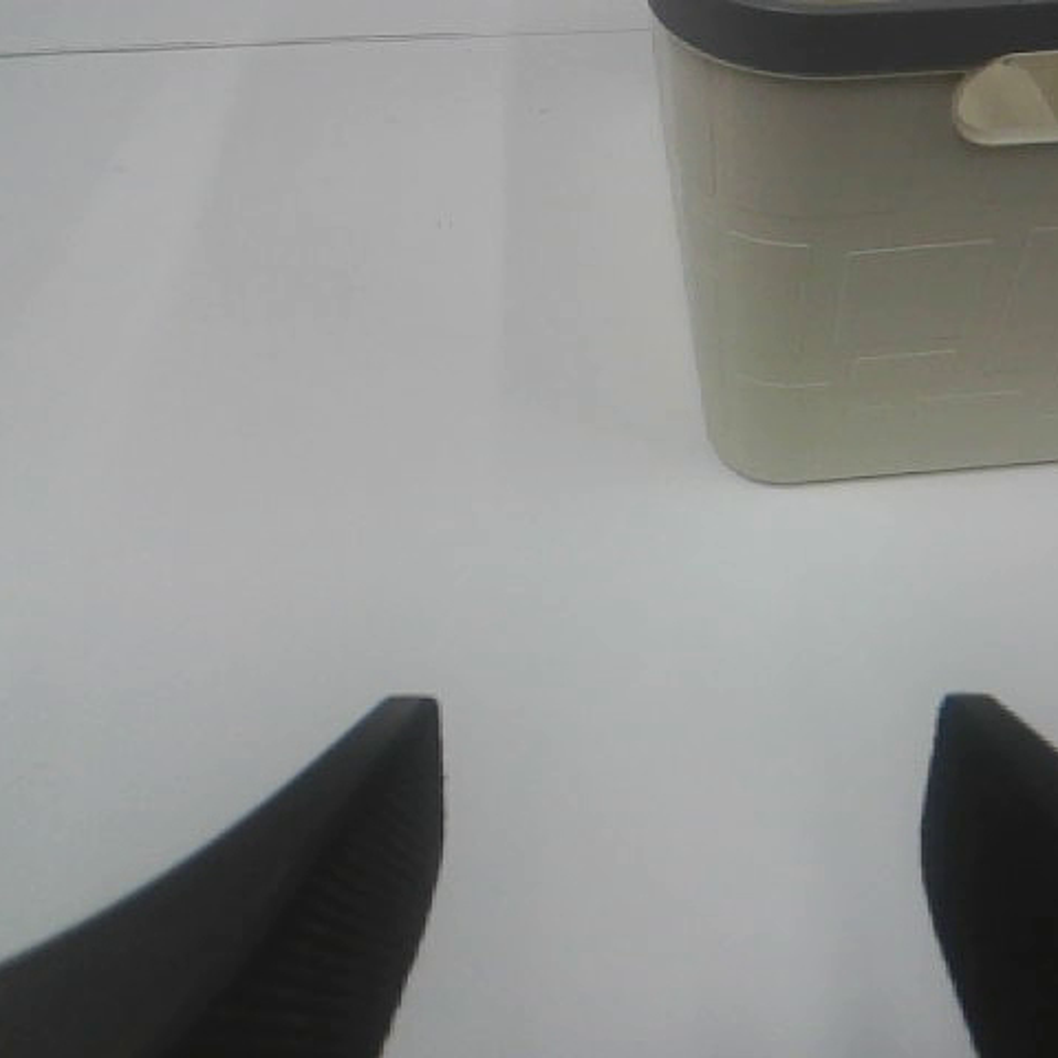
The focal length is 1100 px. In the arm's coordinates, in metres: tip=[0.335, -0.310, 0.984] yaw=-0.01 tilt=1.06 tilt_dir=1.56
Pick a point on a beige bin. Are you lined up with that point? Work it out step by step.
Beige bin: pixel (992, 287)
Where the gripper would land if it went straight down: below the image
Offset right in the image ≈ 0.110 m
Offset up in the image ≈ 0.239 m
Image right, in the arm's axes = (cos(yaw), sin(yaw)) = (cos(-0.01), sin(-0.01)) = (1.000, -0.010)
Image up, in the arm's axes = (-sin(yaw), cos(yaw)) = (0.010, 1.000)
Move = offset right × image right + offset up × image up = 0.110 × (1.000, -0.010) + 0.239 × (0.010, 1.000) = (0.112, 0.238) m
Target = tip + move = (0.335, -0.310) + (0.112, 0.238) = (0.447, -0.072) m
Distance to move = √(0.112² + 0.238²) = 0.263 m
Lined up (within 0.02 m)? 0.263 ≥ 0.02, so no
